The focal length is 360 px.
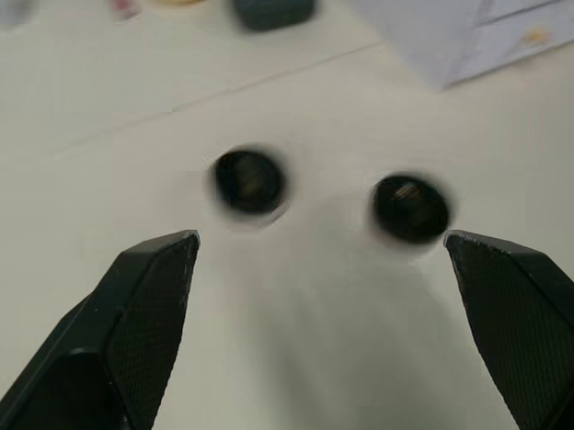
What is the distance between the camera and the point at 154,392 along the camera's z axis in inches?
2.77

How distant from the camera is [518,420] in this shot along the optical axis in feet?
0.229

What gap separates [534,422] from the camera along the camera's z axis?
65 millimetres

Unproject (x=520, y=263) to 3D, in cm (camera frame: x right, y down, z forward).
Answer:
(4.7, 1.0, 7.1)

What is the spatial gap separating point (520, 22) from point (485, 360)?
313mm

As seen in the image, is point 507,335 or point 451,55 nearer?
point 507,335

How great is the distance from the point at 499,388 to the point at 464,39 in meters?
0.284

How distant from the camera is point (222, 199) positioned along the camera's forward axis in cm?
22.6

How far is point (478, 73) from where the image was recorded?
1.043 ft

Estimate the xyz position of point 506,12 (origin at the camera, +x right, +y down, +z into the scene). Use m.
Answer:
(0.164, -0.152, 0.265)

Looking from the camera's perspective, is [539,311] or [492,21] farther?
[492,21]

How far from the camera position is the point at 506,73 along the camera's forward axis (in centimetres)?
33.8

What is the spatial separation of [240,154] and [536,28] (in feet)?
0.924

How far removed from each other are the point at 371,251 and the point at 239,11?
280 millimetres

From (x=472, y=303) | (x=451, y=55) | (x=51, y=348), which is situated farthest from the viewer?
(x=451, y=55)

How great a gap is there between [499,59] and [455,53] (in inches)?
2.30

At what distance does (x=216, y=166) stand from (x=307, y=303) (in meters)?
0.108

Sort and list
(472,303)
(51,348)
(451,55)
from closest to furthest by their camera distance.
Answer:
(51,348), (472,303), (451,55)

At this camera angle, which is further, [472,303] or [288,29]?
[288,29]

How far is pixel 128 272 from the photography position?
0.069 m

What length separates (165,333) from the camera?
0.248ft

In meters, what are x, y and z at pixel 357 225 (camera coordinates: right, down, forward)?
(0.048, 0.007, 0.245)

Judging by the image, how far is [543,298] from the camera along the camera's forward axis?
6.3 centimetres
